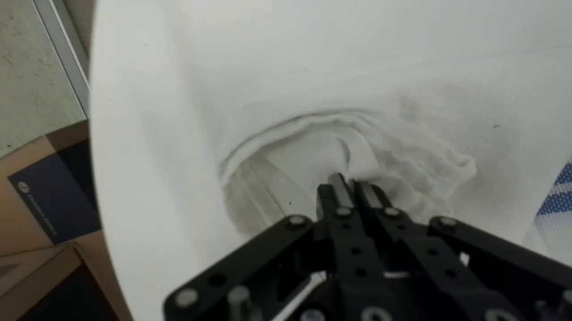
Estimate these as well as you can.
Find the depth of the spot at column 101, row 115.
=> Roughly 24.0 centimetres
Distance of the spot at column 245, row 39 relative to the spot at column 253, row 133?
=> Roughly 5.5 centimetres
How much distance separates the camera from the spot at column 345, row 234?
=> Roughly 11.2 centimetres
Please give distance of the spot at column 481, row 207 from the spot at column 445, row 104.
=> Roughly 6.1 centimetres
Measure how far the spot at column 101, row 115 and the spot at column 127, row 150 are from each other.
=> Roughly 3.1 centimetres
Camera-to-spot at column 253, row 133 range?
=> Roughly 19.6 centimetres
